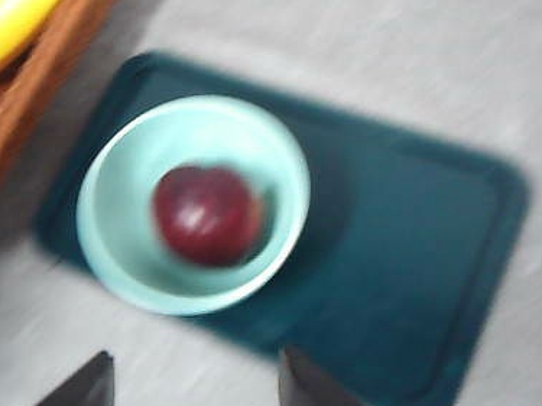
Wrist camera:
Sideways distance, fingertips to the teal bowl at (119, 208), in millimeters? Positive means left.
43
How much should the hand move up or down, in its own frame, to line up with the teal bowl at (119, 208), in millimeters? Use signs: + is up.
-59
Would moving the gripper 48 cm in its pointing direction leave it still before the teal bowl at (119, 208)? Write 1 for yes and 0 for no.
0
